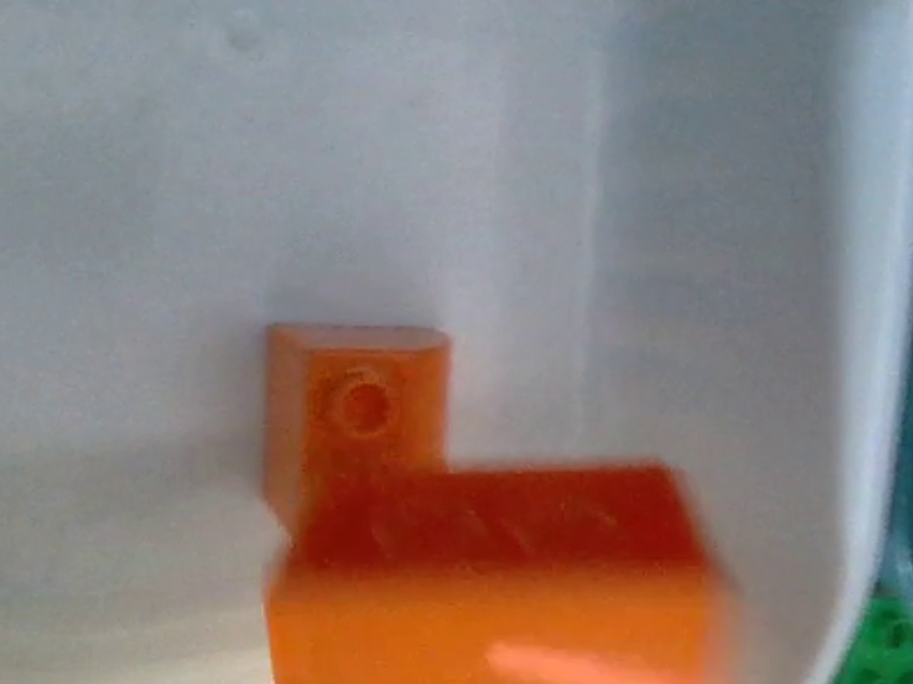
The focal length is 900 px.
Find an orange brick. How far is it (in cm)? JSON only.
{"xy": [491, 599], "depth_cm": 11.0}
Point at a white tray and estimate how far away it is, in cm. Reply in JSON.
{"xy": [592, 130], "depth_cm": 16.6}
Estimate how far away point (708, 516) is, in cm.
16.1
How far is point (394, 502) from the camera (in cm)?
12.7
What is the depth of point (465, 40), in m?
0.155
